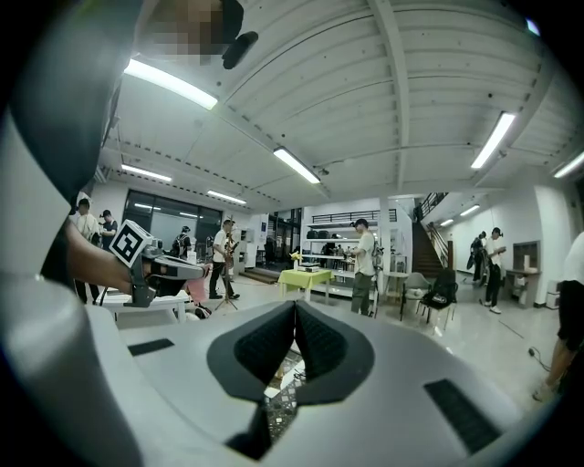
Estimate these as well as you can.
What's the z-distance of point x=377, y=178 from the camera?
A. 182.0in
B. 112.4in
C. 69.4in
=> B
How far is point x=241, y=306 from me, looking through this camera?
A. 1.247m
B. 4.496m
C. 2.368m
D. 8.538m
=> C
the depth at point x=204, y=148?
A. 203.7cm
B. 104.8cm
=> A
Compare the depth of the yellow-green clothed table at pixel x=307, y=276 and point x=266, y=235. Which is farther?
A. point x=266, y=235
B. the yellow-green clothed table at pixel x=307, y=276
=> A
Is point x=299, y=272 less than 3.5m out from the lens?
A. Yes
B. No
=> A
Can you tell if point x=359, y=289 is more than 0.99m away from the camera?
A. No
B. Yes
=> B
